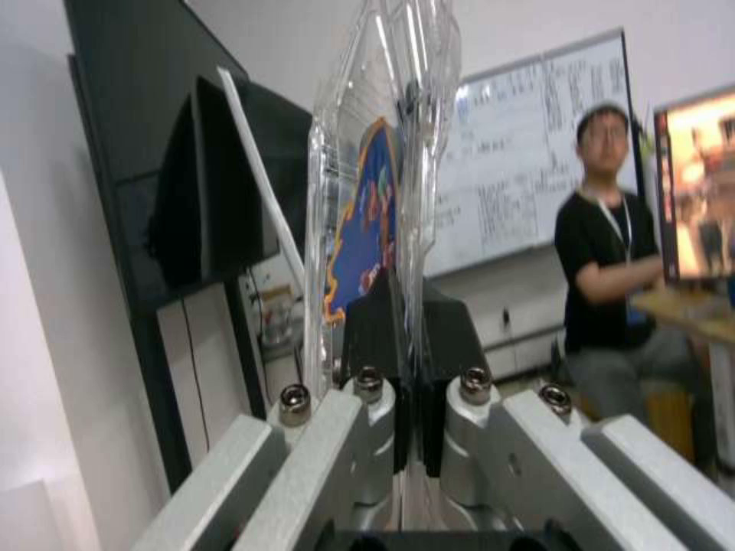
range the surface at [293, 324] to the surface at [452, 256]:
4 ft
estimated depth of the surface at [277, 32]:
8 ft
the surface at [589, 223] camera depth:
5 ft
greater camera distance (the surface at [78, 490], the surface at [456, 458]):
The surface at [78, 490]
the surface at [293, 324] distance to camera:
6 ft
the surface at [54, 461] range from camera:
2 ft
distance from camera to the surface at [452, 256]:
8 ft
